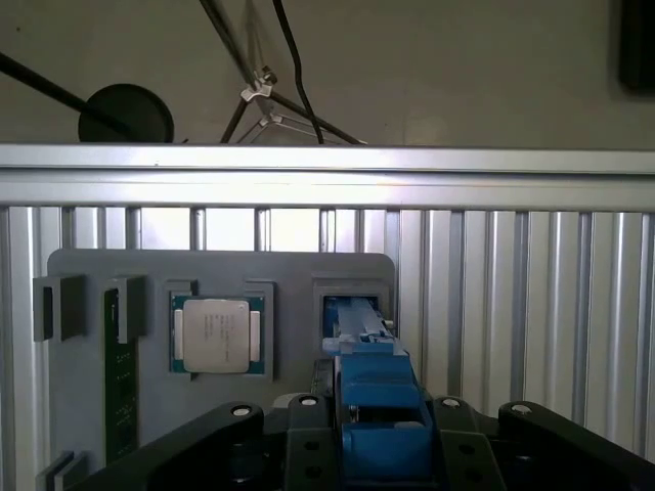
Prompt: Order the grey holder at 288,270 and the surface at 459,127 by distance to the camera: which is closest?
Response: the grey holder at 288,270

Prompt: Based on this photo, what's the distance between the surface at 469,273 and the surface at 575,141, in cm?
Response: 103.0 cm

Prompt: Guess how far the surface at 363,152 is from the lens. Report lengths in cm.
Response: 24.9 cm

